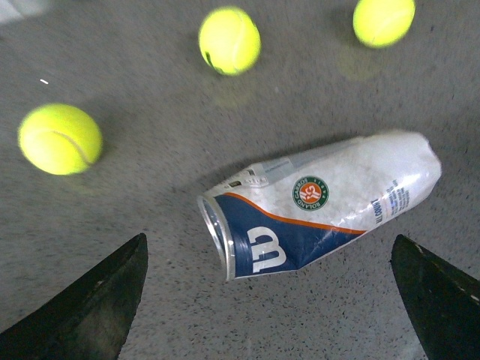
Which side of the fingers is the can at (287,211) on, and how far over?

3.0 cm to the right

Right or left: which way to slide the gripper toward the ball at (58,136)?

left

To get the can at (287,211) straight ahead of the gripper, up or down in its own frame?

down

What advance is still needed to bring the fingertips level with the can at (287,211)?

12.2 cm

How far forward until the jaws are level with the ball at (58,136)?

17.3 cm

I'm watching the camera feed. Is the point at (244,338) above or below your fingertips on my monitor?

below

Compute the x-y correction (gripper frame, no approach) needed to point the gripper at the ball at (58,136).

17.0 cm to the left, then 2.6 cm down

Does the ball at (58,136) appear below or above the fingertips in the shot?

above

